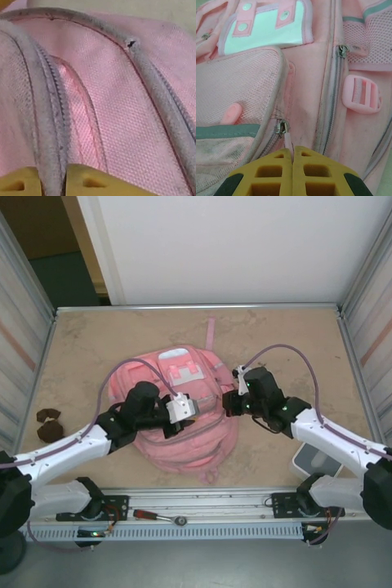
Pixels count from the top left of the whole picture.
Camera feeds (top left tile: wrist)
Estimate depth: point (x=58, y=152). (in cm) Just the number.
9.1

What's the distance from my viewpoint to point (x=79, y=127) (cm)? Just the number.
12.1

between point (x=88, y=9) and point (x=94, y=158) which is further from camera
point (x=88, y=9)

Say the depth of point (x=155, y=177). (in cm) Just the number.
11.3

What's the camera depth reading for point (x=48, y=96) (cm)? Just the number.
10.4

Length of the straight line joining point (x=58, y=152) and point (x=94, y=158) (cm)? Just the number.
2.6

